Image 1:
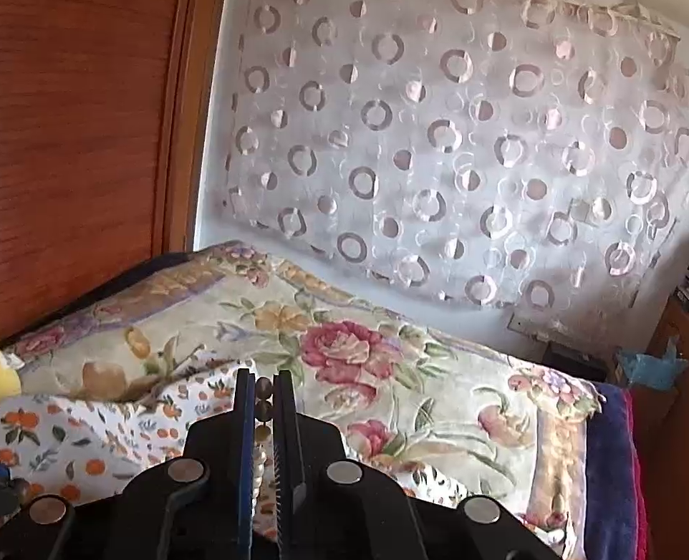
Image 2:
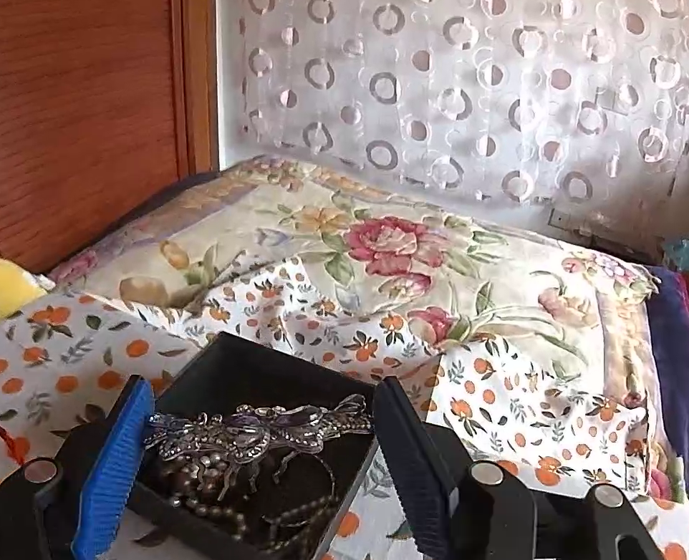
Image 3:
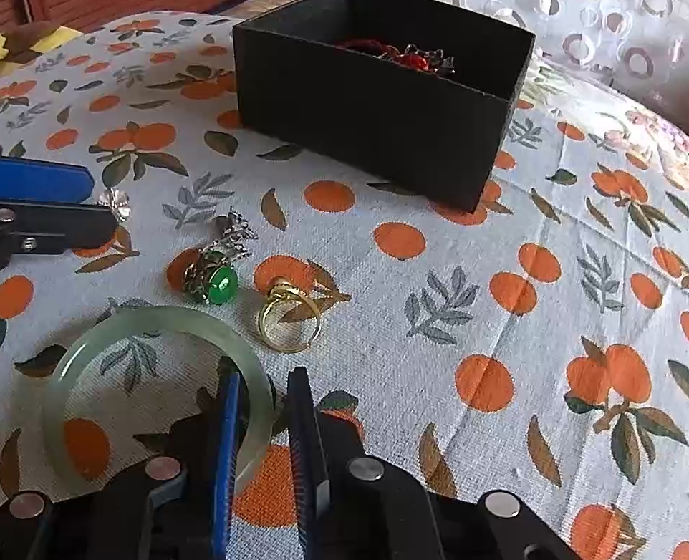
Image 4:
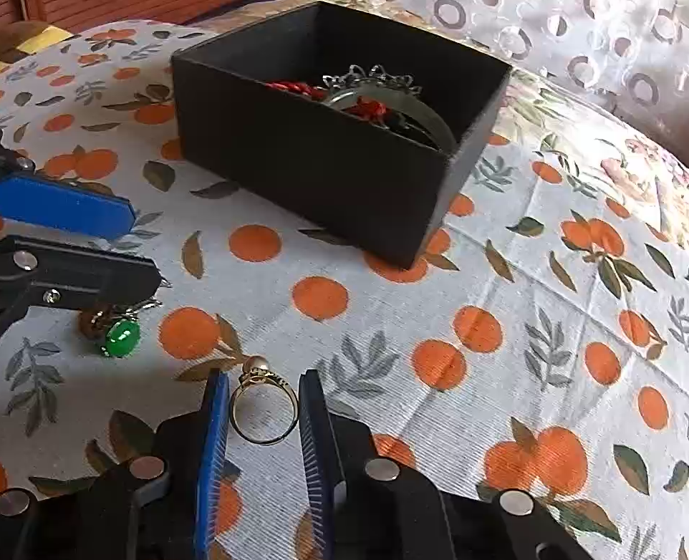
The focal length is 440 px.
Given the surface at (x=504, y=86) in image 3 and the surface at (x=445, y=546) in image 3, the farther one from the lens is the surface at (x=504, y=86) in image 3.
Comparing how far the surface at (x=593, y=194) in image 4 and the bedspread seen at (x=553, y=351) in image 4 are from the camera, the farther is the surface at (x=593, y=194) in image 4.
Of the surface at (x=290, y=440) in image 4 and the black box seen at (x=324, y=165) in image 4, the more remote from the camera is the black box seen at (x=324, y=165) in image 4.
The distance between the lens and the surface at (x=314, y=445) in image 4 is 0.1 meters.
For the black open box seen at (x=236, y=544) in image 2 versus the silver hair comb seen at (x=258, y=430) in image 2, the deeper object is the black open box.
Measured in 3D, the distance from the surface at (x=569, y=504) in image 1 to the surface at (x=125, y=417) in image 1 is 0.9 meters.
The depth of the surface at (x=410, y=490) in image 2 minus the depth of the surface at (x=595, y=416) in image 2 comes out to -0.5 meters.
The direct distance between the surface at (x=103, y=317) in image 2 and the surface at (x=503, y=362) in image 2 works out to 0.5 meters.
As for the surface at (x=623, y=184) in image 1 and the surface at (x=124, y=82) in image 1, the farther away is the surface at (x=623, y=184) in image 1.
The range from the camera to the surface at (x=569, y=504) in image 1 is 0.8 meters.
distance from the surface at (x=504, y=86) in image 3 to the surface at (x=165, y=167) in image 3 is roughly 0.2 meters
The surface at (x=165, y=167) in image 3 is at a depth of 0.2 meters.
